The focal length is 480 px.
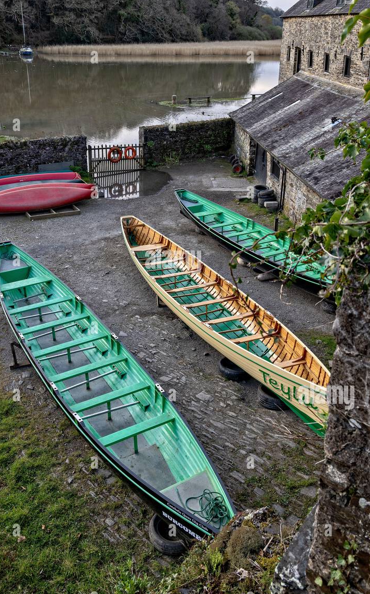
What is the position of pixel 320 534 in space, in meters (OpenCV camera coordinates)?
(0.86, 1.50, 3.10)

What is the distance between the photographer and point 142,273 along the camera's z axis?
42.7 feet

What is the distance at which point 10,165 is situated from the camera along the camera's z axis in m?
20.0

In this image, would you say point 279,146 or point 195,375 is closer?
point 195,375

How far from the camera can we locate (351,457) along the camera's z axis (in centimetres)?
294

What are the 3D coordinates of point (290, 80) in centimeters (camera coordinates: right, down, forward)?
(509, -1041, 2302)

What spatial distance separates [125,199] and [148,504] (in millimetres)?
14812

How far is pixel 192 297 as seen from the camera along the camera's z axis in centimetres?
1204

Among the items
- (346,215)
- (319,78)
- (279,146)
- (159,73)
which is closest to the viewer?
(346,215)

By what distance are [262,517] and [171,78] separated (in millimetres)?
49630

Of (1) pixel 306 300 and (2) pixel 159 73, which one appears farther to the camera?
(2) pixel 159 73

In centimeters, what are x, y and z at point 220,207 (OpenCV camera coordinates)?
(119, -304, 1629)

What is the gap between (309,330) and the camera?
37.2 feet

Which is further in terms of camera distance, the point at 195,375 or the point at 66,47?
the point at 66,47

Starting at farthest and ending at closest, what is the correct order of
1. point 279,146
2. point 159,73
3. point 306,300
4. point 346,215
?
point 159,73, point 279,146, point 306,300, point 346,215

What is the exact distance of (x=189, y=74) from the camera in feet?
165

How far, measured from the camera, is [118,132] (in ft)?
97.4

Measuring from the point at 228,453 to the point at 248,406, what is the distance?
4.08 ft

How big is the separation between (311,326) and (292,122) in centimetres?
983

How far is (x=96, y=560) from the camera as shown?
256 inches

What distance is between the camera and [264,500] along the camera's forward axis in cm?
737

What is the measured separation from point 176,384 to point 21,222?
10.6 m

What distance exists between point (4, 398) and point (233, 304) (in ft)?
17.6
